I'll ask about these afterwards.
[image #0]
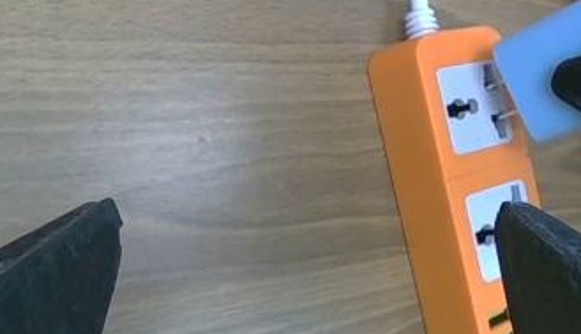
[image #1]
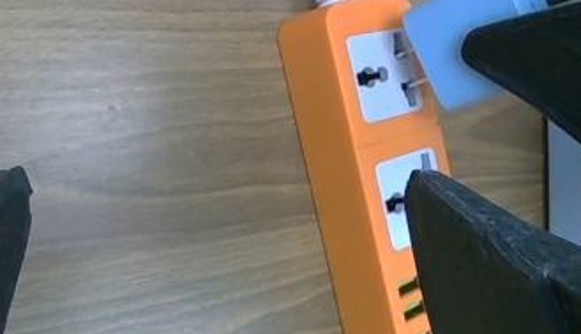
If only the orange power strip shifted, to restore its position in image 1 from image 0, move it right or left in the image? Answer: left
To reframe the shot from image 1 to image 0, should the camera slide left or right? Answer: left
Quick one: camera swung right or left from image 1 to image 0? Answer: left
